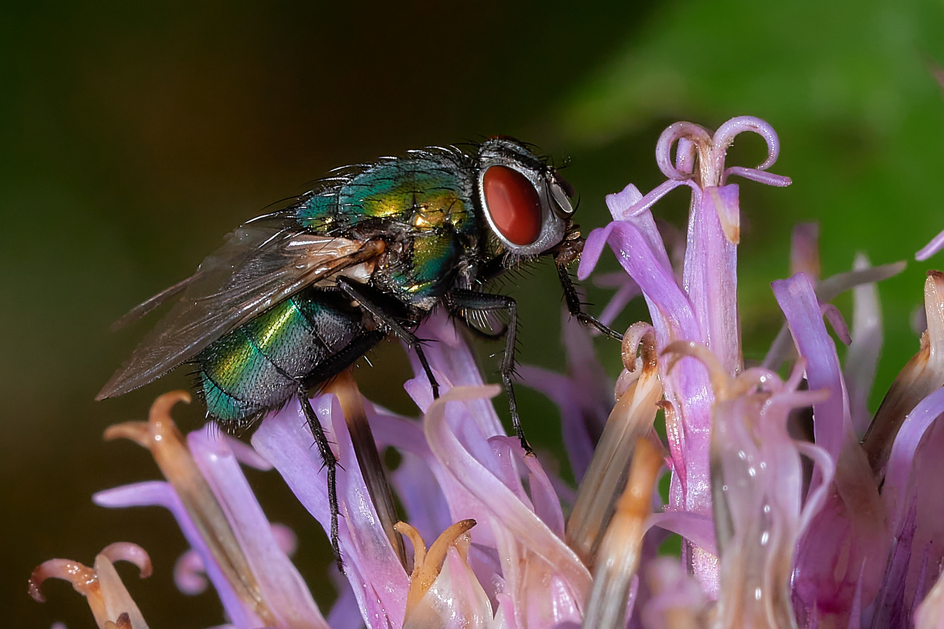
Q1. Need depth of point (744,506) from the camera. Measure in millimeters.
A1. 24 mm

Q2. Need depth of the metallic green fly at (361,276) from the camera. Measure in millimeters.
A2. 33 mm

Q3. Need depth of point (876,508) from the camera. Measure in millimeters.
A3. 26 mm

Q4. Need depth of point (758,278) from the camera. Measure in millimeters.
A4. 40 mm

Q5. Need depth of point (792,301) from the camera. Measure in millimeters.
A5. 26 mm

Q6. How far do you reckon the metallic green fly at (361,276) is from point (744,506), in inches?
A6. 0.5 in

